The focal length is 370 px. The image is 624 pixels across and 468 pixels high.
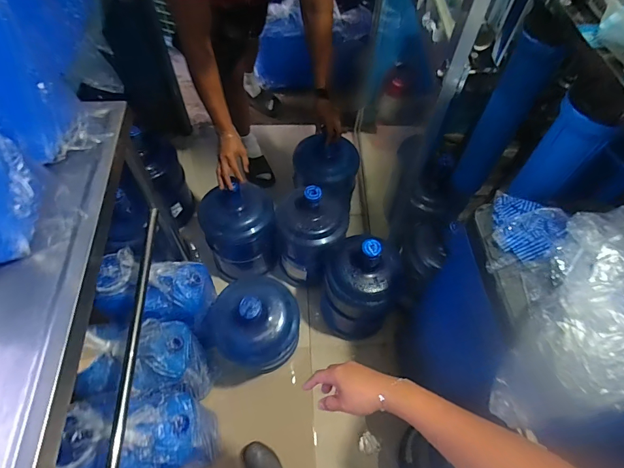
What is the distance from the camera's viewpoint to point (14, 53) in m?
0.567

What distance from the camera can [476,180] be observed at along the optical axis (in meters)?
1.194

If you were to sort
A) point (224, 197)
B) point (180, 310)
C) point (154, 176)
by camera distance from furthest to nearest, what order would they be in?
point (154, 176)
point (224, 197)
point (180, 310)

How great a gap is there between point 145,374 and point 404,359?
89.3cm

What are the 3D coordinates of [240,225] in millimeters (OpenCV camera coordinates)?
(-249, -29, 1297)

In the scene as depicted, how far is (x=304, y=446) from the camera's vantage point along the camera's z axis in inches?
60.21

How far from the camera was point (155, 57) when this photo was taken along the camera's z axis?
5.171ft

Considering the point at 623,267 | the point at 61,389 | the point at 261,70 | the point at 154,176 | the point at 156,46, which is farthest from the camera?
the point at 261,70

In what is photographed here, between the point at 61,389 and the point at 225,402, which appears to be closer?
the point at 61,389

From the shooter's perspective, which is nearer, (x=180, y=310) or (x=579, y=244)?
(x=579, y=244)

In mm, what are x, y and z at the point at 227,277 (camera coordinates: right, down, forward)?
(-352, 181, 1546)

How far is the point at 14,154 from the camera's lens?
55.8 cm

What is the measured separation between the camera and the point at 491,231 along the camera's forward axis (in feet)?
2.386

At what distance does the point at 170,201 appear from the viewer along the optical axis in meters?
1.504

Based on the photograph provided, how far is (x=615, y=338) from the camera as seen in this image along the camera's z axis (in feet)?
1.738

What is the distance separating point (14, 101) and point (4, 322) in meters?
0.343

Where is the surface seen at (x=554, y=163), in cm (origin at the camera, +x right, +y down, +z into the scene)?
(49.9, -14.6, 76.3)

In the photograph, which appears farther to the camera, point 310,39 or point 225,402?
point 225,402

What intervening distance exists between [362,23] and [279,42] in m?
0.453

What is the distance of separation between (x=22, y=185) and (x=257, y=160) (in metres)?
1.307

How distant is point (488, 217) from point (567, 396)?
1.134ft

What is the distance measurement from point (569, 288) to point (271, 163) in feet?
4.991

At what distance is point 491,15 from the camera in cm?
108.4
